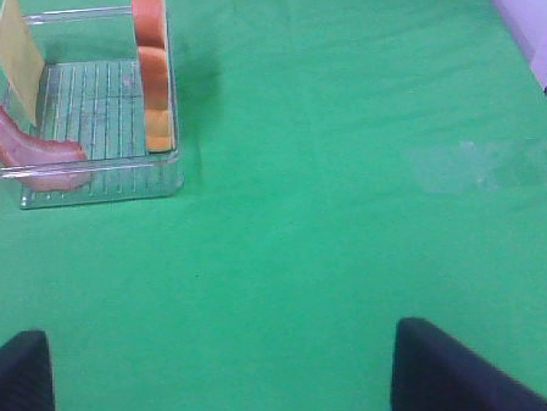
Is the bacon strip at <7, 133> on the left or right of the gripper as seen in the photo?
left

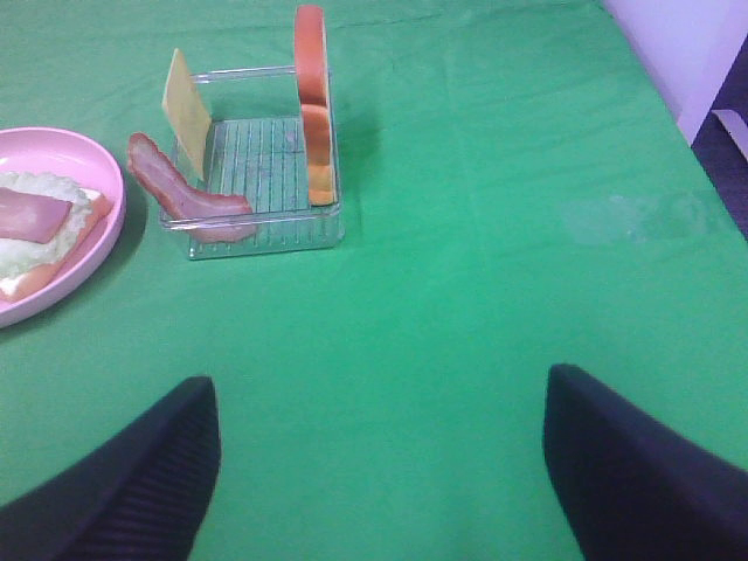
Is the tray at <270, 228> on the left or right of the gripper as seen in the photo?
left

